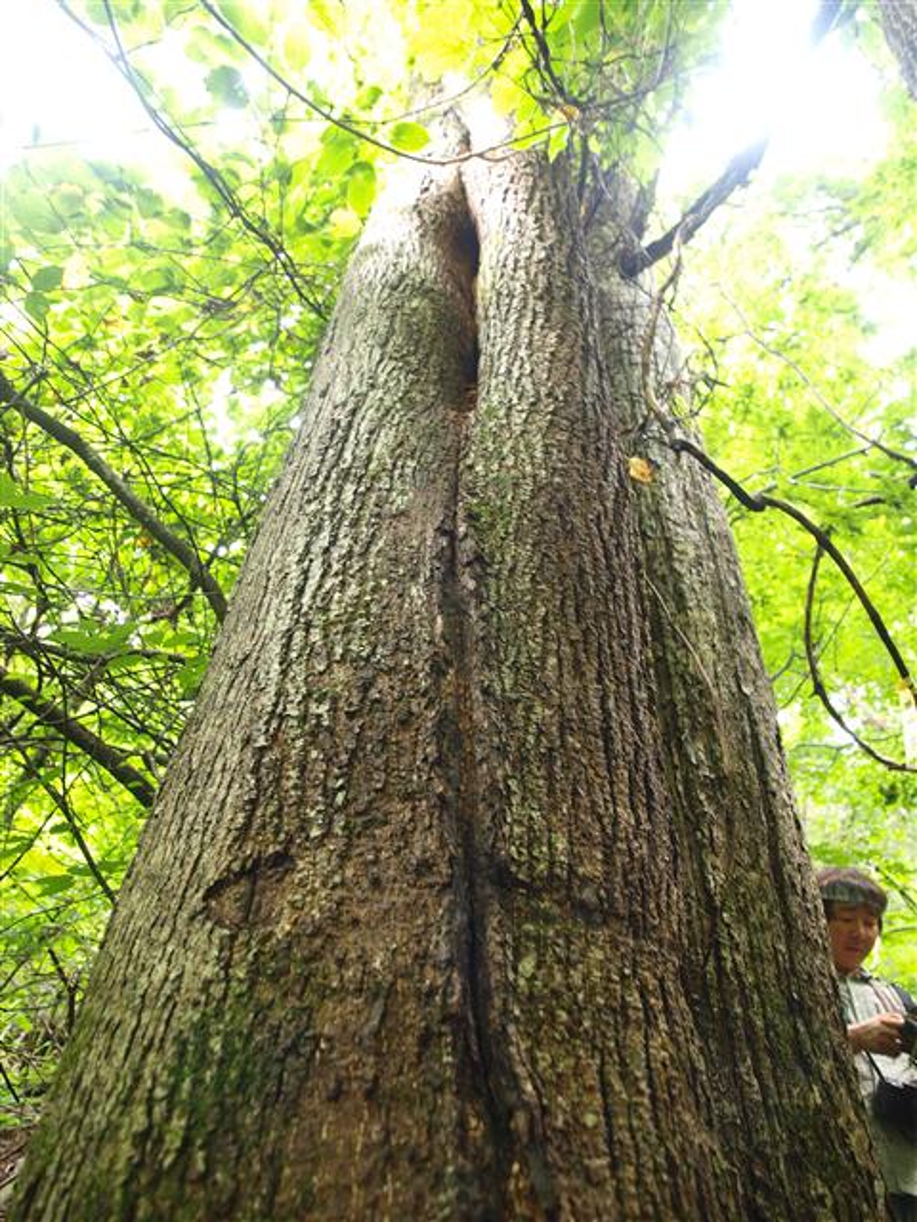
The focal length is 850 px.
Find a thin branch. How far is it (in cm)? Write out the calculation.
Location: (698, 210)
Edges: (627, 275), (768, 142)
Span in the image = sqrt((768 - 627)^2 + (275 - 142)^2) = 194 px
Actual span: about 80.0 cm
Depth = focal length * actual span / span in the image = 850 * 80.0 / 194 = 350.5 cm
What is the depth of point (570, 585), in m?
2.383
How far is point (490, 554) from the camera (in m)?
2.380
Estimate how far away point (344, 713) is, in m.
2.033
